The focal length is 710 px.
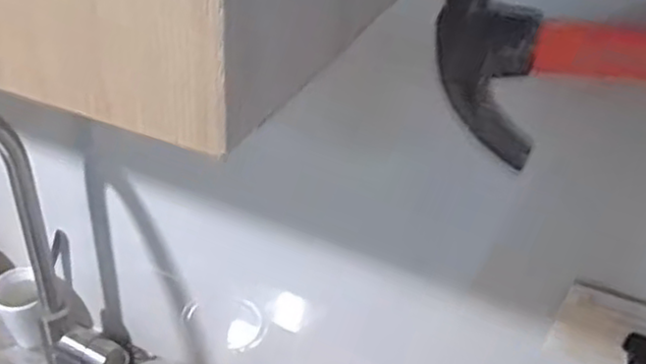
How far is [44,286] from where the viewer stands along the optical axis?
84.1 centimetres

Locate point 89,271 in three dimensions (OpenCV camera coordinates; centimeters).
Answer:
(-28.9, 11.0, 83.2)

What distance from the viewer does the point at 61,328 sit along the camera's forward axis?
834mm

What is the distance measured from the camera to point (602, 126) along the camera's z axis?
0.618m

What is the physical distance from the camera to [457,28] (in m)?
0.407

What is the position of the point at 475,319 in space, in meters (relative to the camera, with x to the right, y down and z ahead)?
(0.137, 0.131, 0.699)

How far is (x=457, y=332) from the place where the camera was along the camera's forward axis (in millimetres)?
709

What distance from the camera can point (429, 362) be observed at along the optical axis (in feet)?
2.373

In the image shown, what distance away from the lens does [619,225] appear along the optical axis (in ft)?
2.051

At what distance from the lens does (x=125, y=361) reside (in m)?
0.812

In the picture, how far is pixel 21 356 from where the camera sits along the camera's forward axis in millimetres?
839
